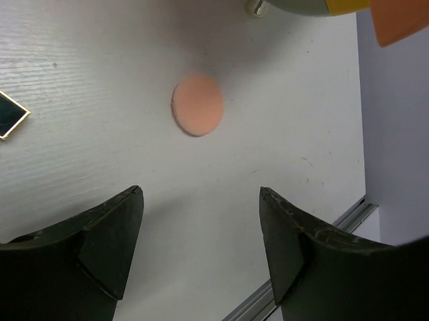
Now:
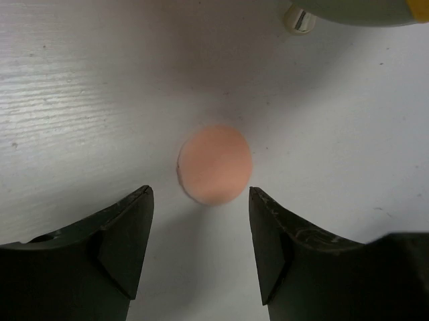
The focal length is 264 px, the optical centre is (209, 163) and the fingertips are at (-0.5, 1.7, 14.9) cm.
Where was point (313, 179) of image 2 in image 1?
[262, 129]
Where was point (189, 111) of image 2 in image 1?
[179, 61]
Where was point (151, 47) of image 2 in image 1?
[152, 7]
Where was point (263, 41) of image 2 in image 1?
[231, 18]
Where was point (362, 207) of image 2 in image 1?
[293, 156]
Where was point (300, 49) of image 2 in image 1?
[256, 29]
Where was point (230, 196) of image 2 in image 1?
[208, 130]
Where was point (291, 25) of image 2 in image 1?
[251, 8]
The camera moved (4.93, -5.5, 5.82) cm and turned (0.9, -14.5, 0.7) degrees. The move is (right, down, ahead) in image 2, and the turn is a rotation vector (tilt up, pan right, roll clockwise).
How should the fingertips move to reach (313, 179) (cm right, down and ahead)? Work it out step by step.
Same point in image 1: (262, 129)
Lens distortion: small
With the camera's turn undone = (262, 129) rotated by (-0.9, 14.5, -0.7) degrees = (336, 129)
Disparity in y = 129 - 179 = -50 px
Pixels from centre = 129 - 163 = -34 px
Depth = (focal length · move down - pixels from centre · move ahead) / disparity = (264 · (-5.5) - (-34) · 5.82) / (-50) = (-1452 - (-197.88)) / (-50) = -1254.12 / (-50) = 25.1 cm
Right of the camera = (x - centre x) · depth / focal length = (313 - 209) · 25.1 / 264 = 9.9 cm
Down from the camera = (y - centre y) · depth / focal length = (179 - 163) · 25.1 / 264 = 1.5 cm
From the fingertips = (right, down, depth) - fingertips = (9.9, 1.5, 25.1) - (-0.5, 1.7, 14.9) = (10.4, -0.2, 10.2) cm
Would closing now pinch that exact spot? no
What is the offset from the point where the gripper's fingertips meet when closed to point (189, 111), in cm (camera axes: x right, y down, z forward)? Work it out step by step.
Same point in image 1: (179, 61)
Lens distortion: small
With the camera's turn undone = (179, 61) rotated by (-0.9, 14.5, -0.7) degrees = (245, 65)
Disparity in x = 245 - 189 = 56 px
Pixels from centre = 245 - 209 = 36 px
Depth = (focal length · move right - pixels from centre · move ahead) / disparity = (264 · 4.93 - 36 · 5.82) / 56 = (1301.52 - 209.52) / 56 = 1092 / 56 = 19.5 cm
Right of the camera = (x - centre x) · depth / focal length = (189 - 209) · 19.5 / 264 = -1.5 cm
Down from the camera = (y - centre y) · depth / focal length = (111 - 163) · 19.5 / 264 = -3.8 cm
From the fingertips = (right, down, depth) - fingertips = (-1.5, -3.8, 19.5) - (-0.5, 1.7, 14.9) = (-1.0, -5.5, 4.6) cm
Would closing now pinch that exact spot? no
